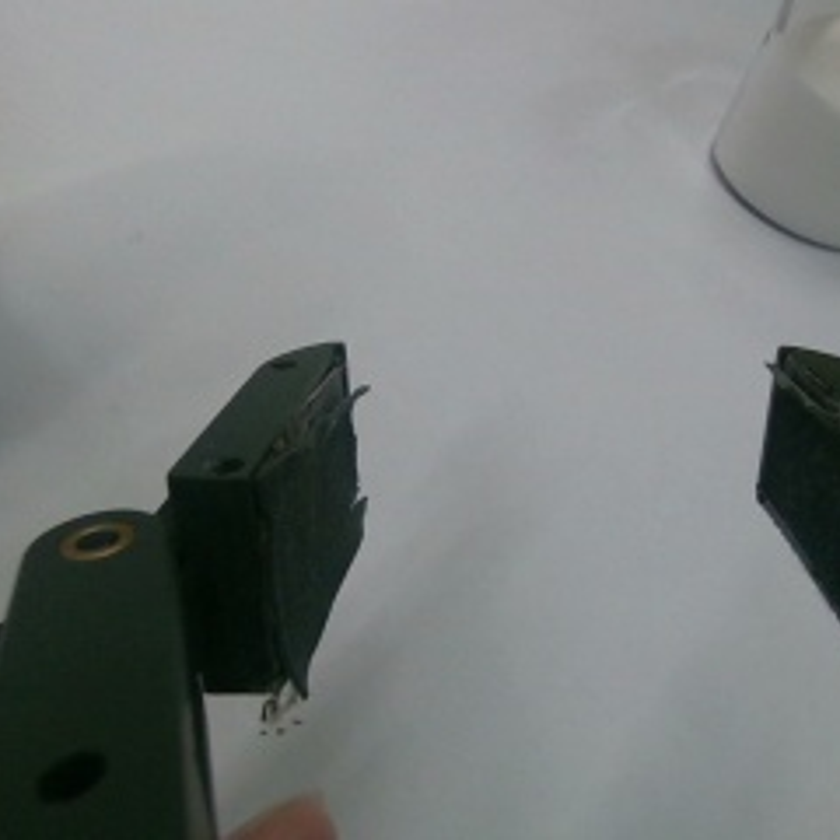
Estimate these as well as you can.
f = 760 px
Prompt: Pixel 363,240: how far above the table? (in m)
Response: 0.000 m

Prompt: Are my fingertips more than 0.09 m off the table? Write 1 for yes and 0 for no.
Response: 0

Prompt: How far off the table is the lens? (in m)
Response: 0.137 m

